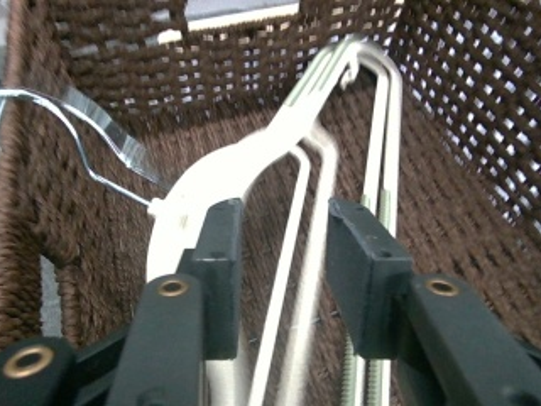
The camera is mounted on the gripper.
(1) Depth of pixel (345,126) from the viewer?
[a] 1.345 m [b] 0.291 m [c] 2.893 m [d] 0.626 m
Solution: [b] 0.291 m
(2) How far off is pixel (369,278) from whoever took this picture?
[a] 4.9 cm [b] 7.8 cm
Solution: [b] 7.8 cm
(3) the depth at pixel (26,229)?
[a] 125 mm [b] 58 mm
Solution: [a] 125 mm
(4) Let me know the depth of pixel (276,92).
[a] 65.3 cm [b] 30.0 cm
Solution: [b] 30.0 cm
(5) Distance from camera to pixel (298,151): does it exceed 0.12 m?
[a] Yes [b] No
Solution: [a] Yes
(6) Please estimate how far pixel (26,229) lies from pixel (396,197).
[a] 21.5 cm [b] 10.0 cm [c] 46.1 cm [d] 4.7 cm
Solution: [a] 21.5 cm
